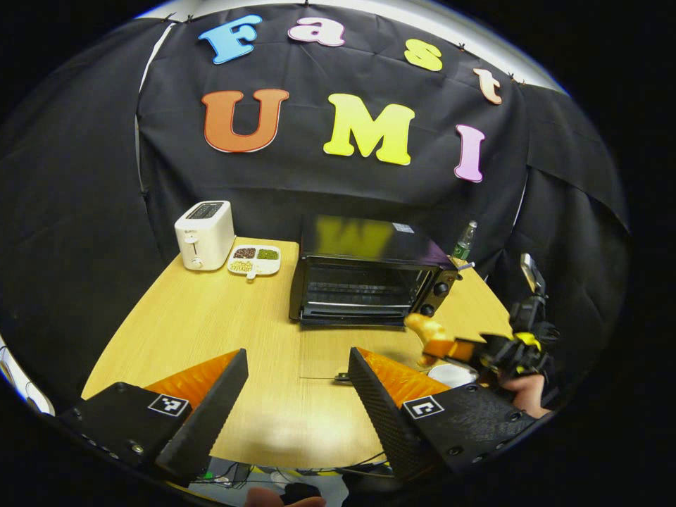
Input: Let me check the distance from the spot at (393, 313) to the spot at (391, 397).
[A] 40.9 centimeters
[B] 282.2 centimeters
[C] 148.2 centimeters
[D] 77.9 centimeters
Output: A
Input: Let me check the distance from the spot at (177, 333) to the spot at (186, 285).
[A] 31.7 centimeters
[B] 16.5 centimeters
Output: B
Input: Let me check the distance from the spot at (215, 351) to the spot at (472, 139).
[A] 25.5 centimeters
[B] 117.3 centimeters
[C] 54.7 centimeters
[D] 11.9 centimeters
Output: B
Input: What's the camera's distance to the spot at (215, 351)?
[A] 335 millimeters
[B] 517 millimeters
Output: A
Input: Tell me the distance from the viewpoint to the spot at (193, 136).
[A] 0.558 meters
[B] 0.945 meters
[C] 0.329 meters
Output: A
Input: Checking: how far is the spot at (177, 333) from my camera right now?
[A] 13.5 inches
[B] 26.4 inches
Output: A
